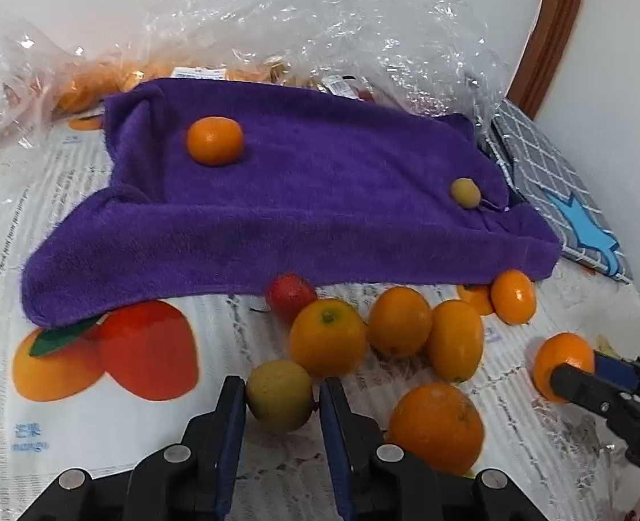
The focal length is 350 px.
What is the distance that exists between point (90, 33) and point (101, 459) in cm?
44.6

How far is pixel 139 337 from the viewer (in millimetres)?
132

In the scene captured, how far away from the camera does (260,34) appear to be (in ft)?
1.149

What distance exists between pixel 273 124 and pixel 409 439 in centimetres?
28.3

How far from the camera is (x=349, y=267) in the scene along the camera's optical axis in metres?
0.182

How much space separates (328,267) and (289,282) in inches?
1.16

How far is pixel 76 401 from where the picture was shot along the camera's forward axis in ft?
0.334

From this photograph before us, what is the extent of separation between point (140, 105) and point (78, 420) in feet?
0.698

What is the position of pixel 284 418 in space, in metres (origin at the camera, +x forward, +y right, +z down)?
(0.109, -0.011, 0.053)

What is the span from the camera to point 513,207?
0.982 feet

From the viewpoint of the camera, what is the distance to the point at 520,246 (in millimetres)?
222

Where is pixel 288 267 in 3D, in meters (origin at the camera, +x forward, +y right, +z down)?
(0.167, -0.015, 0.004)

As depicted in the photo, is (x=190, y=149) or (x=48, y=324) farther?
(x=190, y=149)

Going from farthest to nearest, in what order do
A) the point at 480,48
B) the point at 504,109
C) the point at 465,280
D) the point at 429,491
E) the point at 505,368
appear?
the point at 504,109, the point at 480,48, the point at 465,280, the point at 505,368, the point at 429,491

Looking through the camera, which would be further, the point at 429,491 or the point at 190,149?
the point at 190,149

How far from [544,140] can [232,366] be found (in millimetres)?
595

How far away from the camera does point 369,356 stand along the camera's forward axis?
0.532 feet

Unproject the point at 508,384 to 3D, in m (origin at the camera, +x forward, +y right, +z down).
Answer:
(0.174, 0.113, 0.069)

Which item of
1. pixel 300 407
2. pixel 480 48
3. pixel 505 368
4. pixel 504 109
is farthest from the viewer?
pixel 504 109

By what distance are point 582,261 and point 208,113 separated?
42.4 centimetres

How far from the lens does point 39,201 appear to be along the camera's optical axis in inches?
6.68

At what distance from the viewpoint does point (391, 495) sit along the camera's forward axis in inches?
2.62

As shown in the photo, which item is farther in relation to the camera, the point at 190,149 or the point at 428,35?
the point at 428,35
